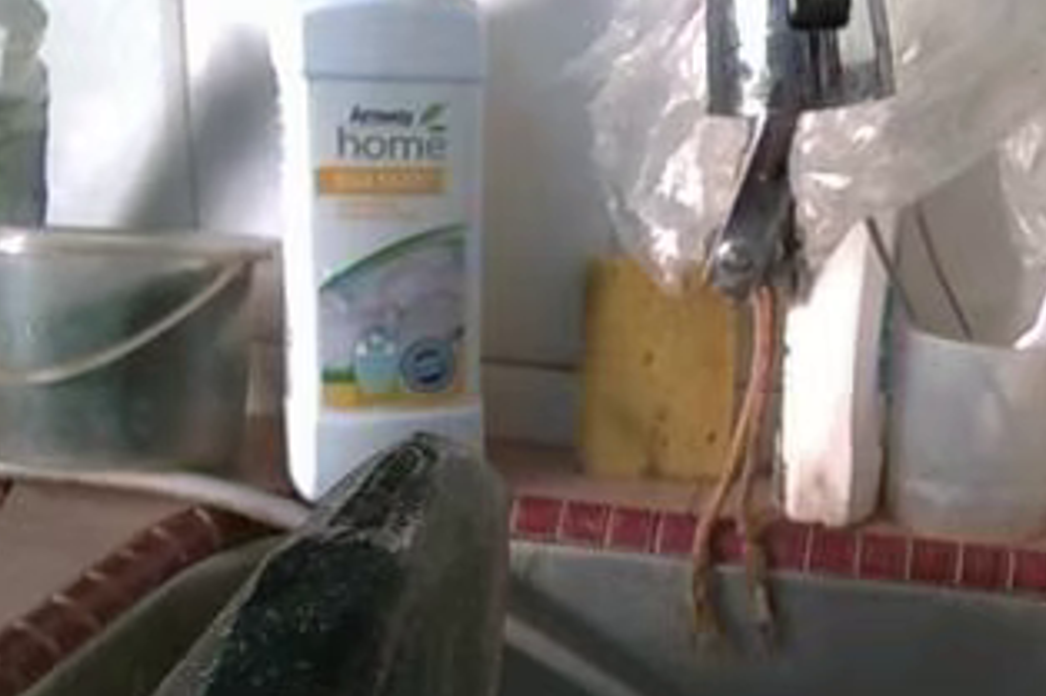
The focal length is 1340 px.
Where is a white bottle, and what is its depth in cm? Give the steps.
Position in the image: (378, 44)
Opposite edges: (284, 191), (481, 191)
Span in the image = 481 - 284 = 197 px
Actual span ≈ 7.2 cm
Distance from the camera = focal length * actual span / span in the image = 1340 * 7.2 / 197 = 49.0 cm
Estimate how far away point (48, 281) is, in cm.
49.0
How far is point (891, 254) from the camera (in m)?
0.507
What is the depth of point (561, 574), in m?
0.535
